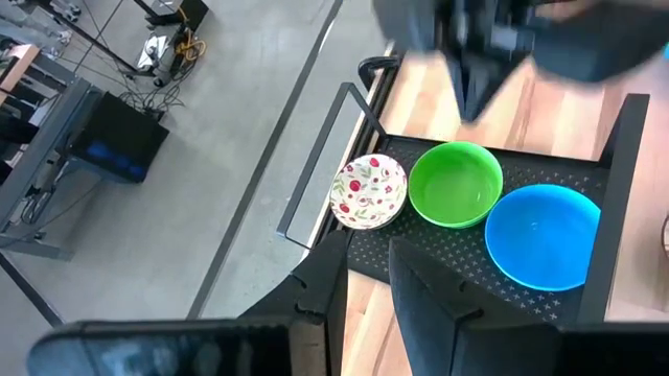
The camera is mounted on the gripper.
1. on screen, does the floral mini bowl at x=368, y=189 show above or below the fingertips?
The floral mini bowl at x=368, y=189 appears above the fingertips in the image.
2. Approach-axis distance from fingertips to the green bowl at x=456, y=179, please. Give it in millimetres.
Roughly 368mm ahead of the tips.
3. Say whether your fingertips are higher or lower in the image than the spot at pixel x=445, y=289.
In the image, the fingertips appear higher than the spot at pixel x=445, y=289.
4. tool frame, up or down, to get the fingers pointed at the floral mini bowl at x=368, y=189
The gripper should go down.
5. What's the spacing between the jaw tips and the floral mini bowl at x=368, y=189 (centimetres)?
approx 43.4cm
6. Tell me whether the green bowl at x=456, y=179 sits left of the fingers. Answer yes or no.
No
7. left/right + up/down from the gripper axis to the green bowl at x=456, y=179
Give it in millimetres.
The gripper should go 160mm right and 94mm down.
